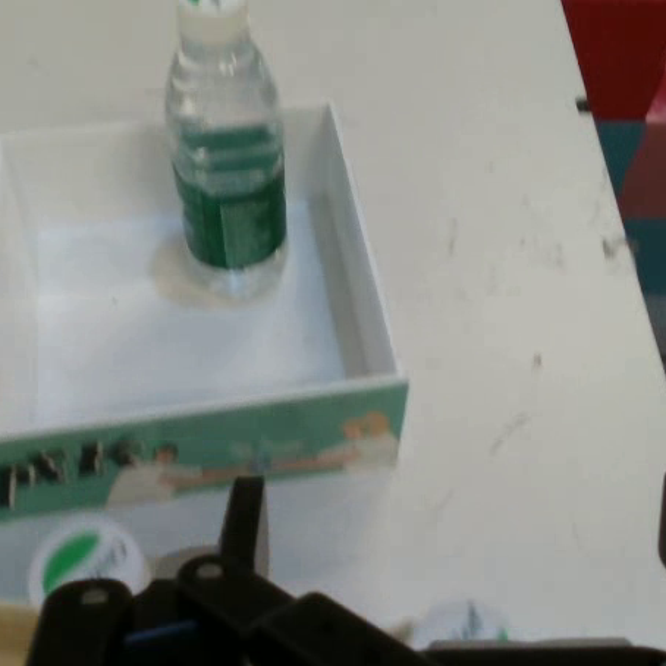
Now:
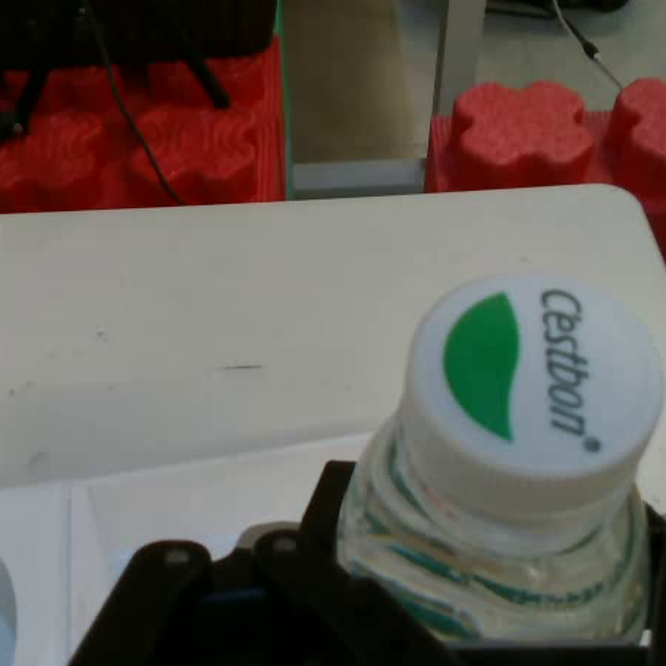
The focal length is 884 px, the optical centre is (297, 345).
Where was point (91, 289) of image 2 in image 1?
[27, 25]
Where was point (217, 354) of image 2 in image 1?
[141, 80]
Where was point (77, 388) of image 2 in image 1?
[9, 104]
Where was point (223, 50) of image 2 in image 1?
out of view
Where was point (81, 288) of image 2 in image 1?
[17, 23]
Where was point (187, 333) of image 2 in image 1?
[114, 63]
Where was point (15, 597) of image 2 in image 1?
out of view
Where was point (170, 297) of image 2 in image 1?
[101, 32]
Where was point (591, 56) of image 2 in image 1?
out of view
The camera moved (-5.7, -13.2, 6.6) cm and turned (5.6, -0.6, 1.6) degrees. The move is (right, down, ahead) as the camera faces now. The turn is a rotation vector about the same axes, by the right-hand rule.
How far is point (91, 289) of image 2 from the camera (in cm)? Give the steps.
Match in image 1: (27, 25)
Lens distortion: small
With the camera's turn undone = (27, 25) rotated by (-5.6, 0.6, -1.6) degrees = (37, 128)
Shift in y = 128 − 289 = -161 px
Pixels from centre = 128 − 345 = -217 px
Depth = (focal length × move down − pixels from centre × move ahead) / shift = (884 × (-13.2) − (-217) × 6.6) / (-161) = (-11668.8 − (-1432.2)) / (-161) = -10236.6 / (-161) = 63.6 cm
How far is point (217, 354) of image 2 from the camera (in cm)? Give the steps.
Match in image 1: (141, 80)
Lens distortion: small
With the camera's turn undone = (141, 80) rotated by (-5.6, 0.6, -1.6) degrees = (148, 176)
Shift in y = 176 − 354 = -178 px
Pixels from centre = 176 − 345 = -169 px
Depth = (focal length × move down − pixels from centre × move ahead) / shift = (884 × (-13.2) − (-169) × 6.6) / (-178) = (-11668.8 − (-1115.4)) / (-178) = -10553.4 / (-178) = 59.3 cm
